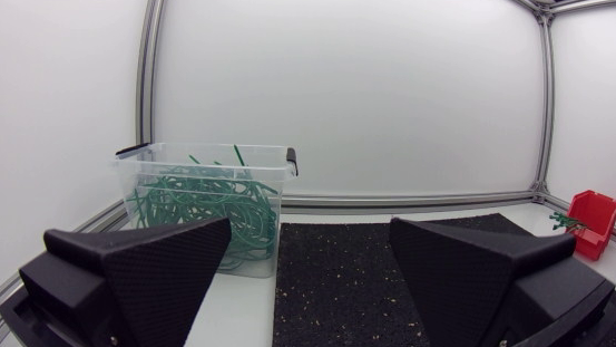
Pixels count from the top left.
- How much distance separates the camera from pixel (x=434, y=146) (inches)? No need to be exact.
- 25in.
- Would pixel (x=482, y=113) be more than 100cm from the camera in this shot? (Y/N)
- N.
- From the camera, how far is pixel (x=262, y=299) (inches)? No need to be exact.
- 12in.
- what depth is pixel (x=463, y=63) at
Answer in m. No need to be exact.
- 0.58m.
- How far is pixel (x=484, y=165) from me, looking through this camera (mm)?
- 671mm.
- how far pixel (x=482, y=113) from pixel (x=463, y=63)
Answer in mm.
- 166mm.
